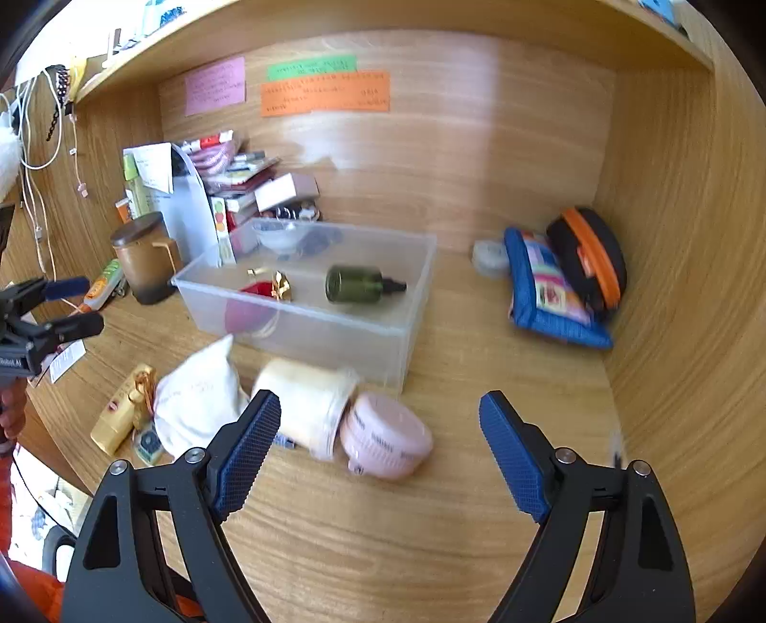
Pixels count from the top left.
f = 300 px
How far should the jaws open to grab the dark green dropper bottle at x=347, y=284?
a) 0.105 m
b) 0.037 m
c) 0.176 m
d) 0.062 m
b
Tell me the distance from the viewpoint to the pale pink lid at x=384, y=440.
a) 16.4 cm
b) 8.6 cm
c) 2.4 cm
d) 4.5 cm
a
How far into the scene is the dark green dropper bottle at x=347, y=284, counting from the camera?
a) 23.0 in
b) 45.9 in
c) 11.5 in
c
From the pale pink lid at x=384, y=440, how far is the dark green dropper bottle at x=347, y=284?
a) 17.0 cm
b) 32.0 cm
a
